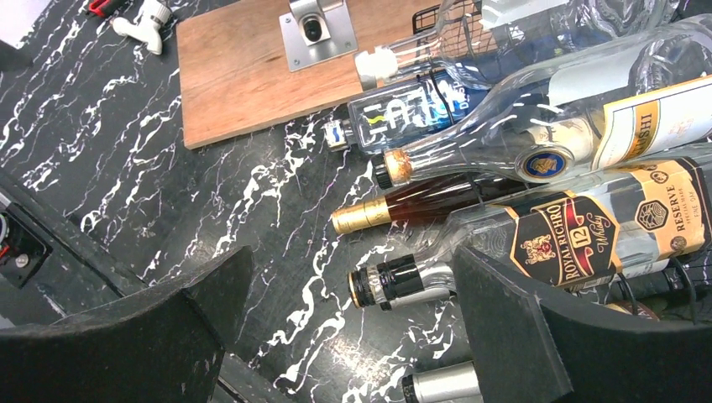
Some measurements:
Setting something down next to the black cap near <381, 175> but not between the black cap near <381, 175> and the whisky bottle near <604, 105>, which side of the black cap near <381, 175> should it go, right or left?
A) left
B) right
A
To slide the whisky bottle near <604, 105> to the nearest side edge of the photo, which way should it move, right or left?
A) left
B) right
B
